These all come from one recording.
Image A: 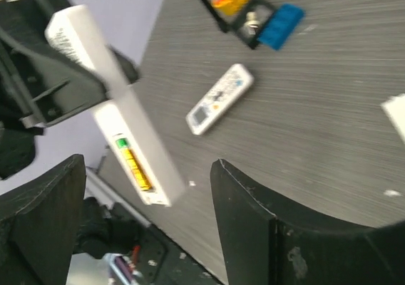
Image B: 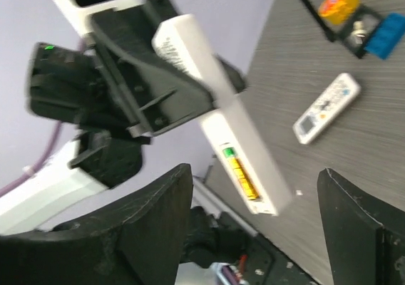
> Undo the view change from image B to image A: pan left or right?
Left.
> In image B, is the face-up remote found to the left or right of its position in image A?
Right.
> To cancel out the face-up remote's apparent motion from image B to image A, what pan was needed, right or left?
Left.
